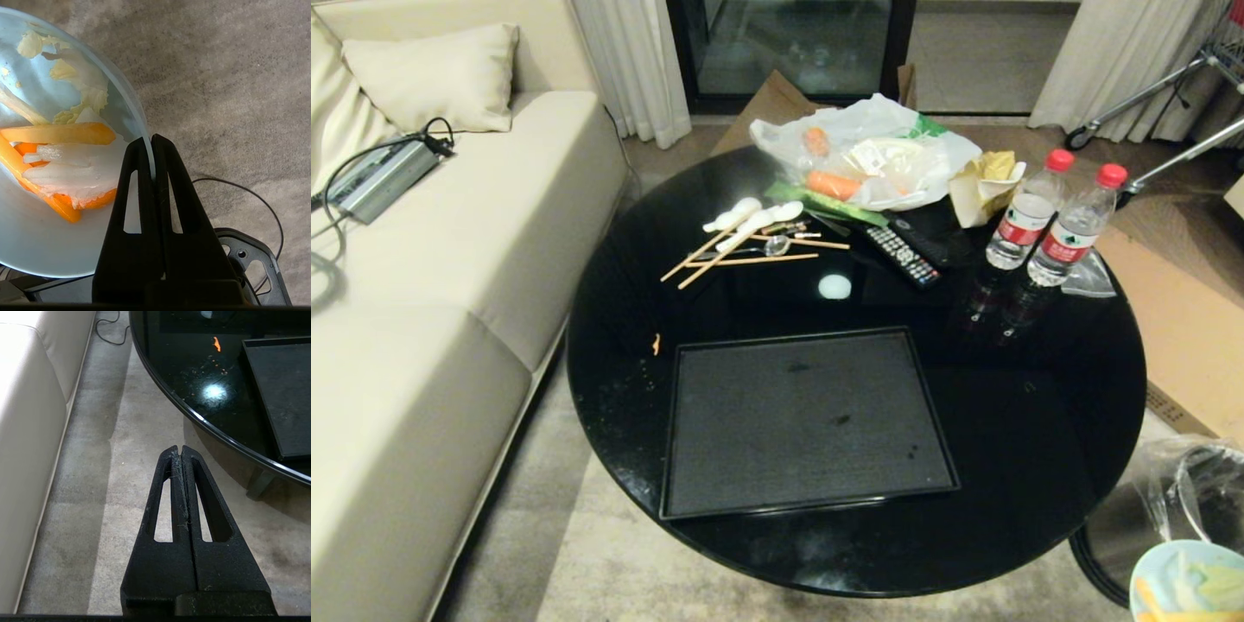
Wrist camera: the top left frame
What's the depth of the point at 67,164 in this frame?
Somewhere near 12.7 cm.

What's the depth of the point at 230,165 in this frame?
Somewhere near 80.2 cm.

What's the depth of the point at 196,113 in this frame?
Somewhere near 72.4 cm.

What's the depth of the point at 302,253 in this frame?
Somewhere near 98.9 cm.

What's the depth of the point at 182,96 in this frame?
Somewhere near 70.1 cm.

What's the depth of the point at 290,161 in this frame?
Somewhere near 81.6 cm.

